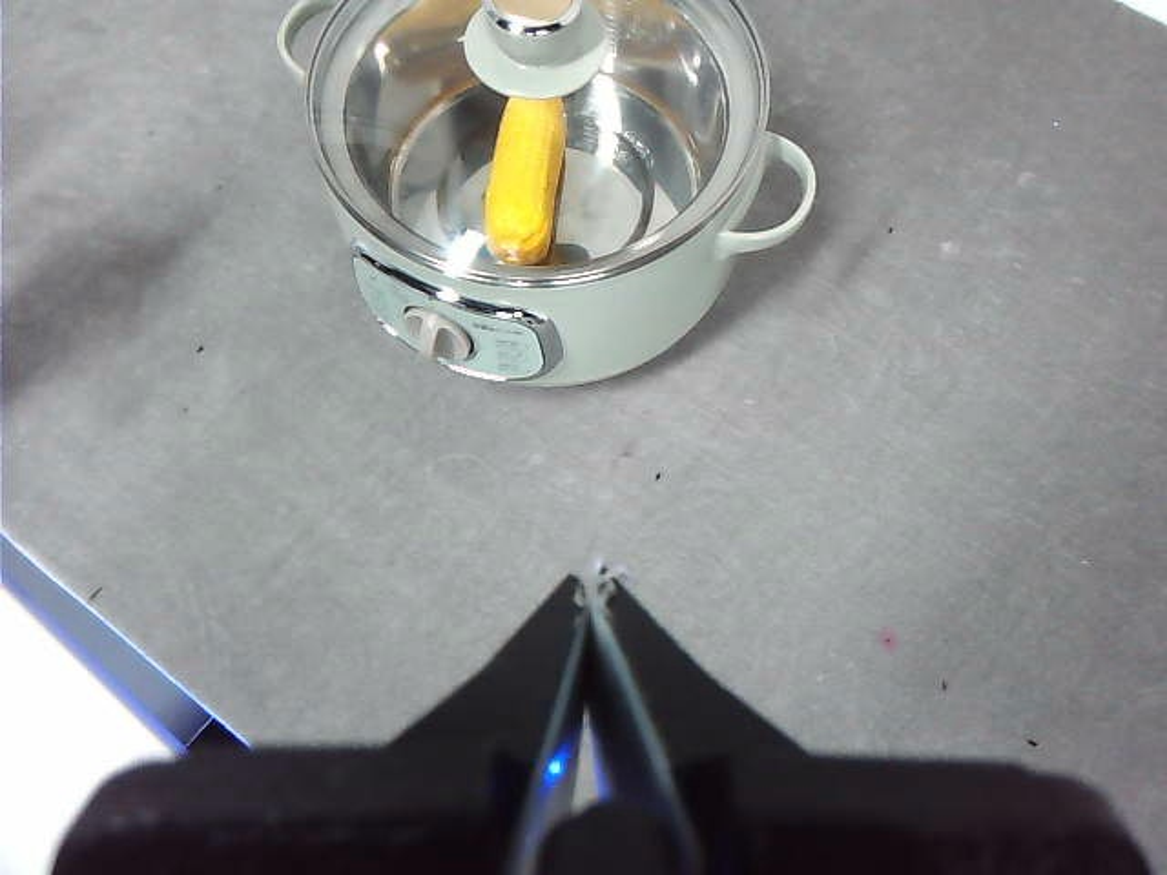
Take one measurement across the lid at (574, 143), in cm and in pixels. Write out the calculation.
Real span ≈ 22.4 cm
Edges: (316, 143), (759, 143)
Span in pixels = 759 - 316 = 443 px
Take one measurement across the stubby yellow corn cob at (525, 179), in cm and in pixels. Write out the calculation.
Real span ≈ 3.9 cm
Edges: (490, 175), (557, 184)
Span in pixels = √((557 - 490)² + (184 - 175)²) = 68 px
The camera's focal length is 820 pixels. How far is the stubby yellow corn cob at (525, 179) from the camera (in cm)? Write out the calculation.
Depth = focal length × real span / span in pixels = 820 × 3.9 / 68 = 47.0 cm
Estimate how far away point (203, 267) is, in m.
0.540
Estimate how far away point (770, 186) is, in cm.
56.6
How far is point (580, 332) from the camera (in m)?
0.422
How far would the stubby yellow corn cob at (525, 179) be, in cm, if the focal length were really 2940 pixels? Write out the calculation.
Depth = focal length × real span / span in pixels = 2940 × 3.9 / 68 = 168.6 cm
